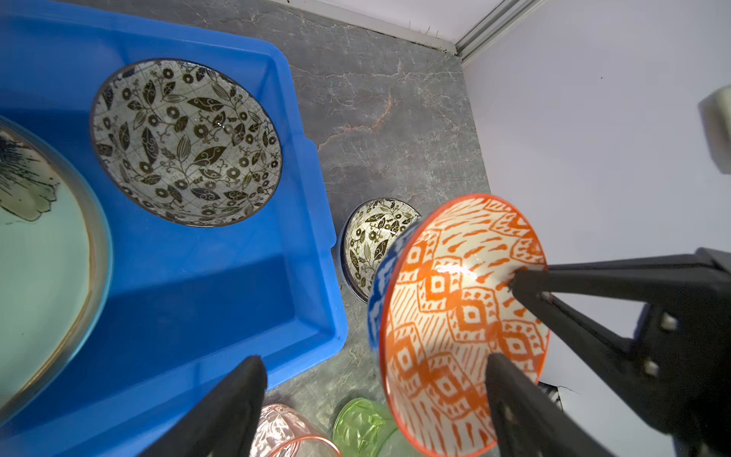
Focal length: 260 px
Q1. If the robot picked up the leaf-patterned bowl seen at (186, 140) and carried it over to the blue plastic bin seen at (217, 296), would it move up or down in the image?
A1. down

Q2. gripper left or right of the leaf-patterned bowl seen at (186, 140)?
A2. right

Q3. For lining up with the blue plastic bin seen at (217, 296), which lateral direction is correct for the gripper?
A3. left

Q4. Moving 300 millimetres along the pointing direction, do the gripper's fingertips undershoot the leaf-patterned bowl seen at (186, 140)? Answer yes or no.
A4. no

